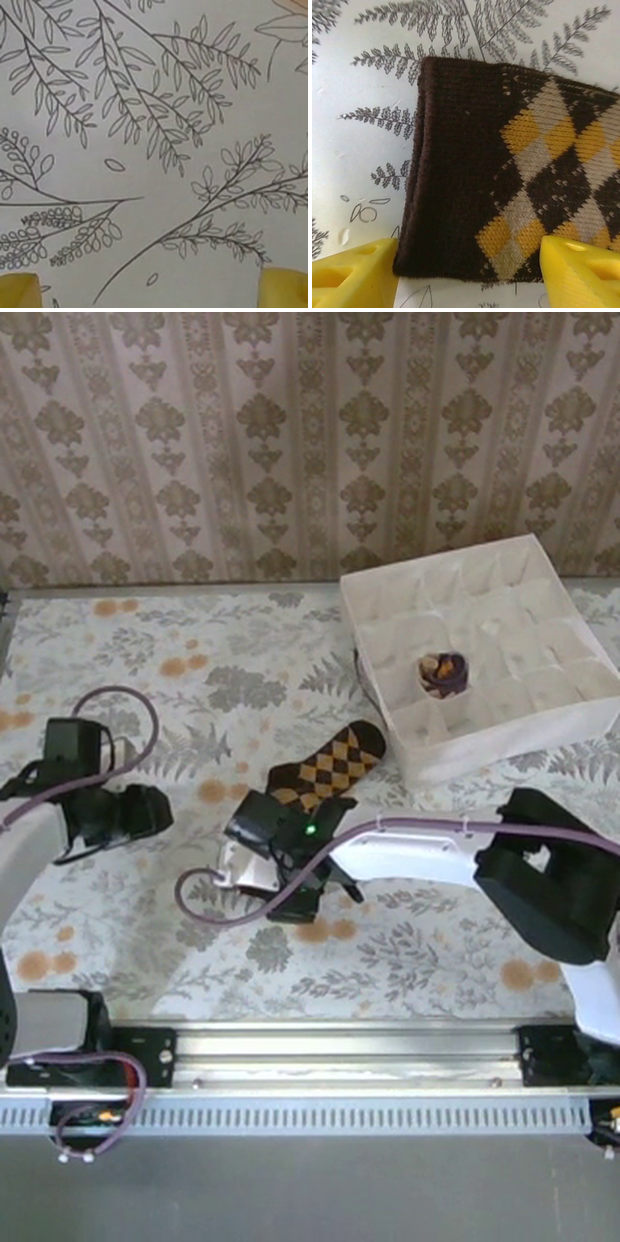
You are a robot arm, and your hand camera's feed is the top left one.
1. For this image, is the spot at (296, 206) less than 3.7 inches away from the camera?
no
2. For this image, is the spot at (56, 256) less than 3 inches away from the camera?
no
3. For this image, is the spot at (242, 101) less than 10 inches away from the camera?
yes
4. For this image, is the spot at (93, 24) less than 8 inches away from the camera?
yes
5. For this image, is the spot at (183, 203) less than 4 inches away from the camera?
no
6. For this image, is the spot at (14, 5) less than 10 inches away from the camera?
yes
